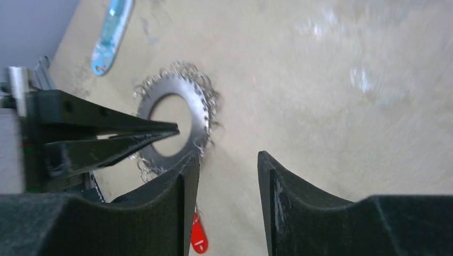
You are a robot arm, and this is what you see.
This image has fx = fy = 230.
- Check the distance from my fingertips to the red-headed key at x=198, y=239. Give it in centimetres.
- That's about 16 centimetres.
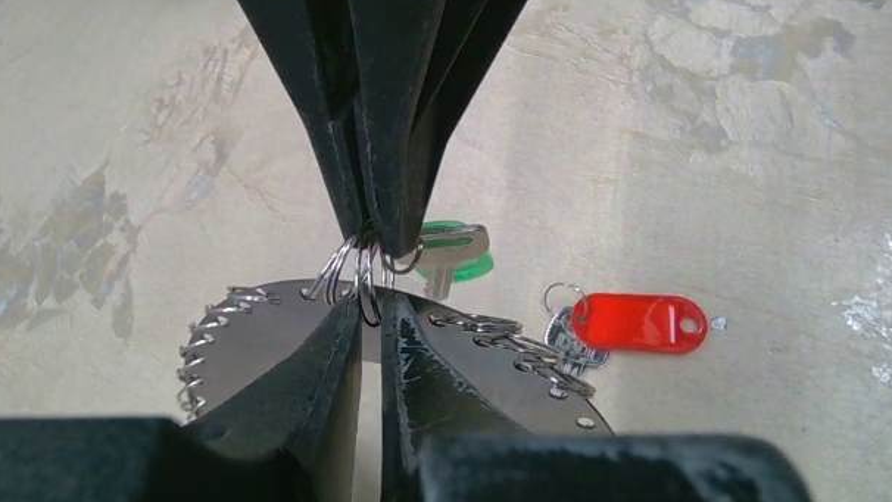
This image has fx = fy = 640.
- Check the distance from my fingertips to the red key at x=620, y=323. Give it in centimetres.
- That's about 13 centimetres.
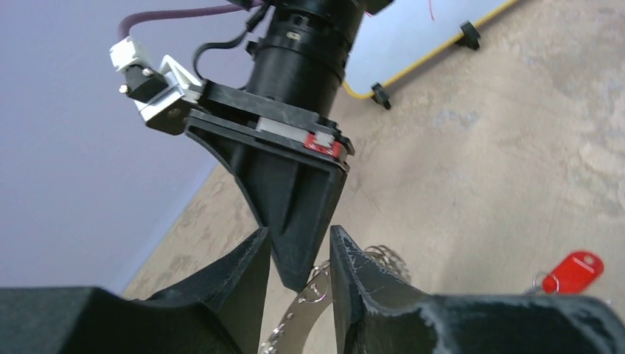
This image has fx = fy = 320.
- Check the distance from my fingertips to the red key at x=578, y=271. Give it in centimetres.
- That's about 23 centimetres.
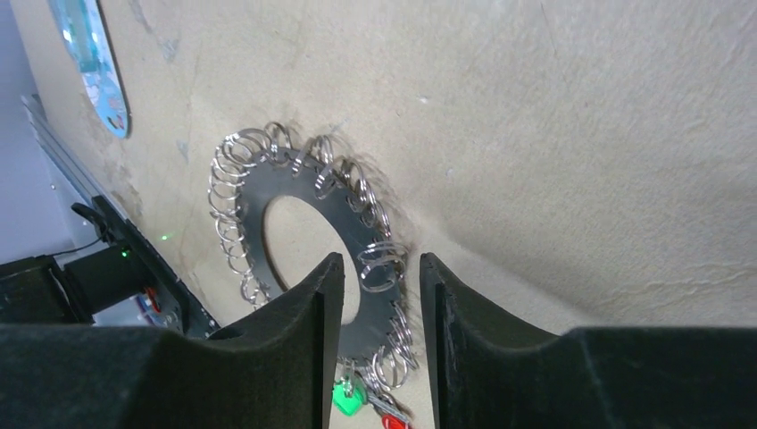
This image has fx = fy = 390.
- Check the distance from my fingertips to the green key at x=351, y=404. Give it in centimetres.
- That's about 16 centimetres.
